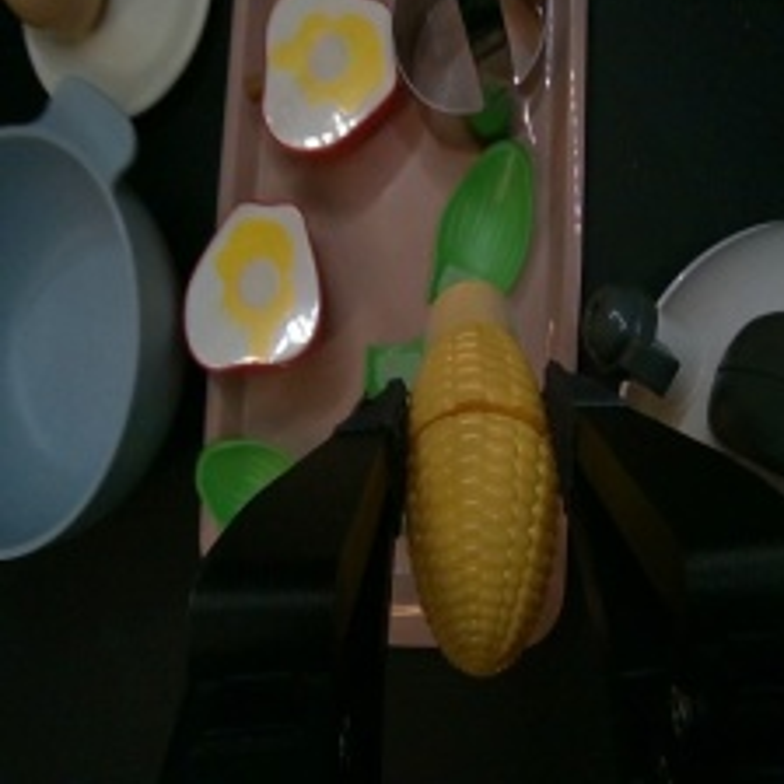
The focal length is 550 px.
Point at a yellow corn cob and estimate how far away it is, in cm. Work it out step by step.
Location: (484, 509)
Endpoints: (411, 479), (554, 479)
Apparent size = 554 - 411 = 143 px
True size ≈ 3.1 cm
Depth = focal length × true size / apparent size = 550 × 3.1 / 143 = 11.9 cm
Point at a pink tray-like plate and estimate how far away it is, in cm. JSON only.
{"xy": [372, 211], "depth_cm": 24.0}
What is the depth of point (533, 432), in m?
0.122
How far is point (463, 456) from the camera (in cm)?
11.6
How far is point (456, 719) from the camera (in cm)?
22.1
